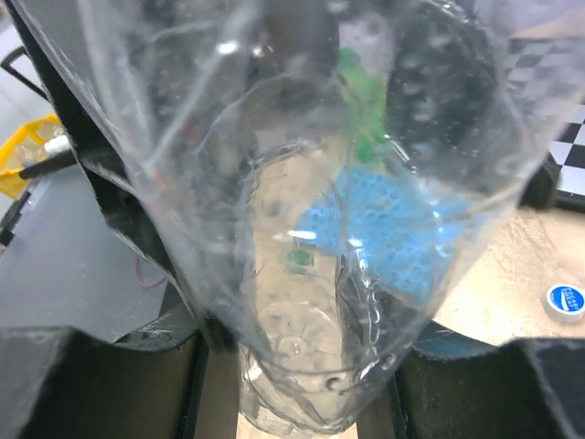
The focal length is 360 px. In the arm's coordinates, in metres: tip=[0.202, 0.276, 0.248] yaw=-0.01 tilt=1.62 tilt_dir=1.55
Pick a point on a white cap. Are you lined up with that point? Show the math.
White cap: pixel (565, 301)
Going straight down, the gripper lands at: (379, 416)
Gap right in the image ≈ 0.173 m
Gap up in the image ≈ 0.073 m
Image right, in the arm's axes = (cos(yaw), sin(yaw)) = (cos(-0.01), sin(-0.01)) = (1.000, -0.010)
Image up, in the arm's axes = (-sin(yaw), cos(yaw)) = (0.010, 1.000)
Move = gap right · image right + gap up · image up = 0.173 · (1.000, -0.010) + 0.073 · (0.010, 1.000) = (0.174, 0.071) m
Target = tip + move = (0.202, 0.276) + (0.174, 0.071) = (0.376, 0.347) m
Length of the move = √(0.174² + 0.071²) = 0.188 m
Lined up (within 0.02 m)? 0.188 ≥ 0.02, so no
